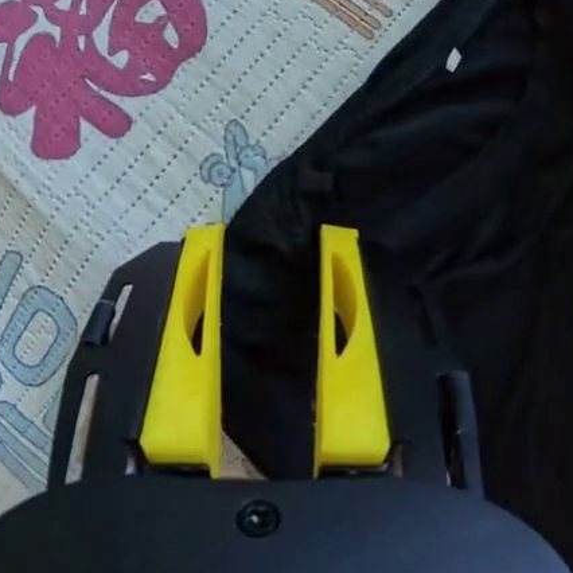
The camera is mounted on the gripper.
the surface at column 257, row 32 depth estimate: 6.4 inches
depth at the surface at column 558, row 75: 6.6 inches
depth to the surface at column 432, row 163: 6.8 inches
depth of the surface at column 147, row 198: 6.7 inches
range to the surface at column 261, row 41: 6.4 inches
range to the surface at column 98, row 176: 6.6 inches
